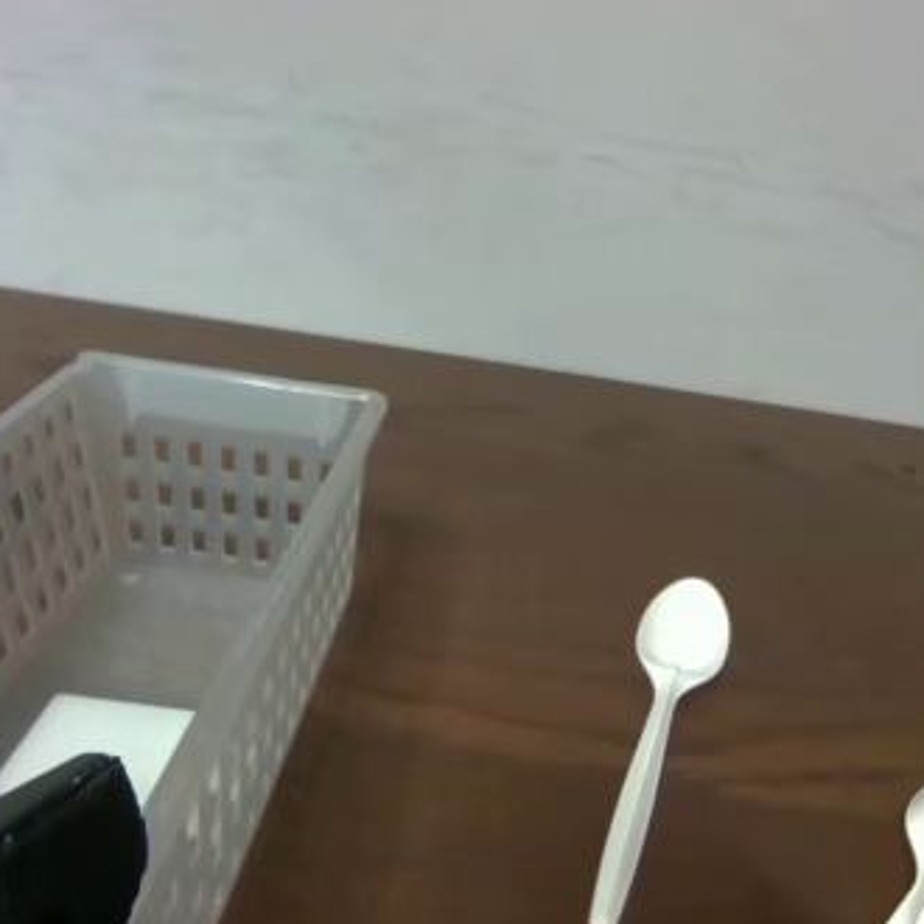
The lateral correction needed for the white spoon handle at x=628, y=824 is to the right.
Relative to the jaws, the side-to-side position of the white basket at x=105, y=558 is 18.2 cm to the left.
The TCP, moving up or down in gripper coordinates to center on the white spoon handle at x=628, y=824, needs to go 15.6 cm down.
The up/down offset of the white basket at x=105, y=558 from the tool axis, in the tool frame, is 10.5 cm down.
